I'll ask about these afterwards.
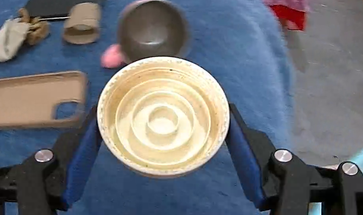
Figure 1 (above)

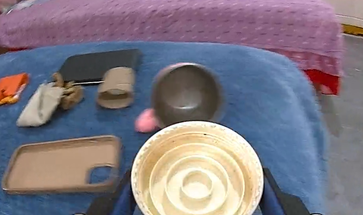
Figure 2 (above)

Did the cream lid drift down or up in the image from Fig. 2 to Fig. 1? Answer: up
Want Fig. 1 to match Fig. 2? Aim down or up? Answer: up
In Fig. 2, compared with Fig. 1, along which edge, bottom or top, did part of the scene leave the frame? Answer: bottom
